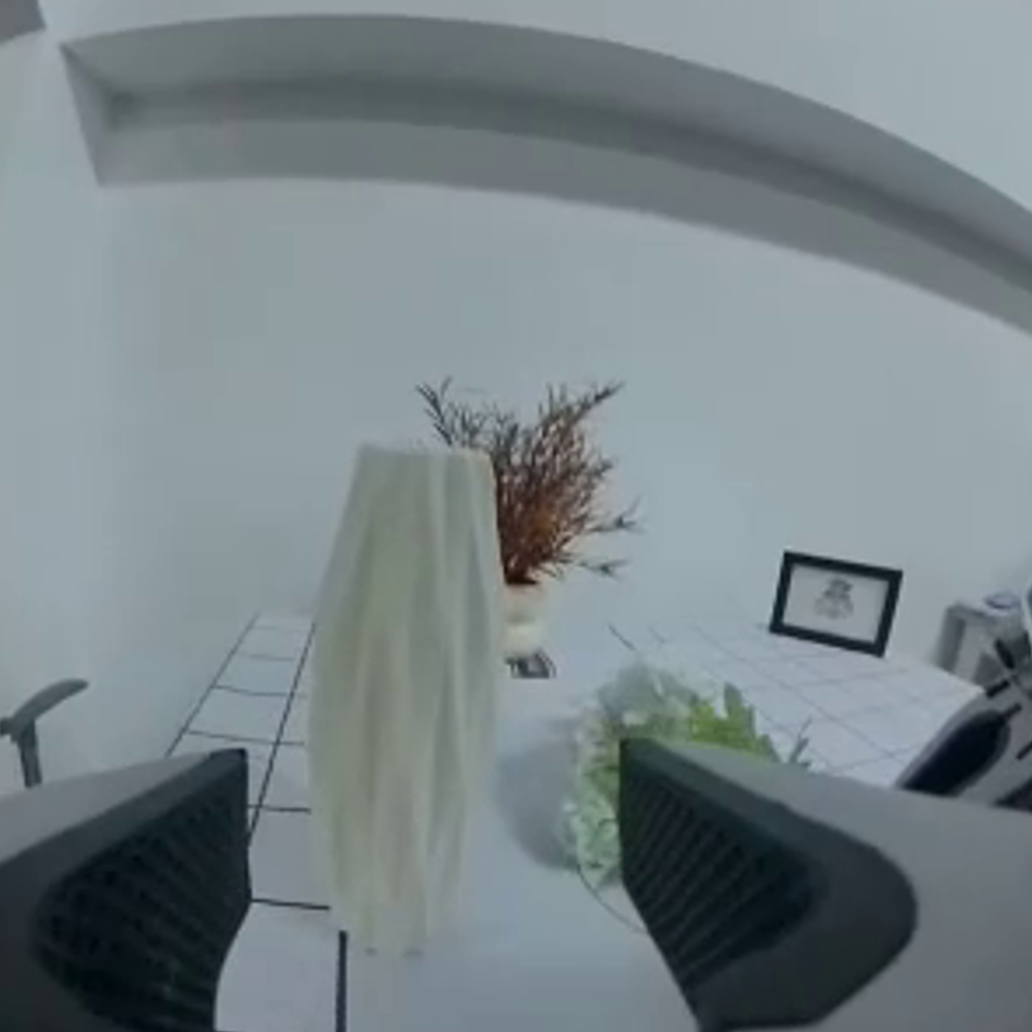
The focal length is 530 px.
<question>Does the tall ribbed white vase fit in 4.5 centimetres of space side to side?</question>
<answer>No</answer>
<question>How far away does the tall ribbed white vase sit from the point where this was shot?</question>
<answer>~15.9 centimetres</answer>
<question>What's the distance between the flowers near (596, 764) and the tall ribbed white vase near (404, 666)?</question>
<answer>~16.3 centimetres</answer>
